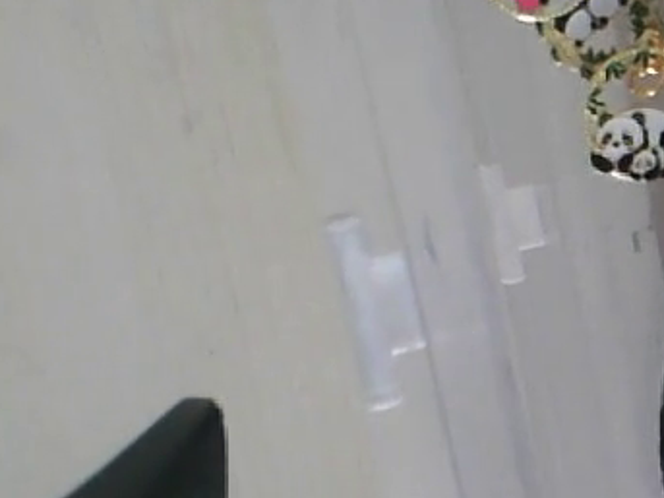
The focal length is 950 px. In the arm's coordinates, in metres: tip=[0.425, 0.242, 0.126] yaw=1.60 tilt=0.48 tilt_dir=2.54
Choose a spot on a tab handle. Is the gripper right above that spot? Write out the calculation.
Tab handle: at (368, 312)
Where the gripper would land: (314, 348)
Error right in the image ≈ 0.013 m
Error up in the image ≈ 0.010 m
Image right, in the arm's axes = (cos(yaw), sin(yaw)) = (cos(1.60), sin(1.60)) = (-0.029, 1.000)
Image up, in the arm's axes = (-sin(yaw), cos(yaw)) = (-1.000, -0.029)
Move = error right · image right + error up · image up = 0.013 · (-0.029, 1.000) + 0.010 · (-1.000, -0.029) = (-0.010, 0.013) m
Target = tip + move = (0.425, 0.242) + (-0.010, 0.013) = (0.415, 0.255) m
Length of the move = √((-0.010)² + 0.013²) = 0.016 m
Lined up (within 0.02 m)? 0.016 < 0.02, so yes
